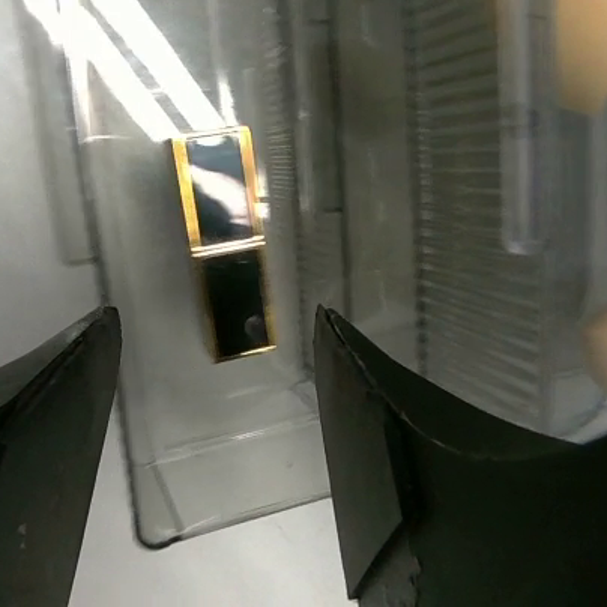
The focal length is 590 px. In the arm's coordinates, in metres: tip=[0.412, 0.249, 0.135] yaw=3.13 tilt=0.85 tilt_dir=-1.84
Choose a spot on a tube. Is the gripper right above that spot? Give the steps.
Tube: pixel (226, 247)
Where the gripper would land: (151, 272)
Error right in the image: about 0.013 m
Error up in the image: about 0.016 m
Image right, in the arm's axes = (cos(yaw), sin(yaw)) = (cos(3.13), sin(3.13)) = (-1.000, 0.012)
Image up, in the arm's axes = (-sin(yaw), cos(yaw)) = (-0.012, -1.000)
Move = error right * image right + error up * image up = 0.013 * (-1.000, 0.012) + 0.016 * (-0.012, -1.000) = (-0.013, -0.016) m
Goal = tip + move = (0.412, 0.249) + (-0.013, -0.016) = (0.399, 0.233) m
Distance to move = sqrt((-0.013)^2 + (-0.016)^2) = 0.021 m
Lined up (within 0.02 m)? 0.021 >= 0.02, so no
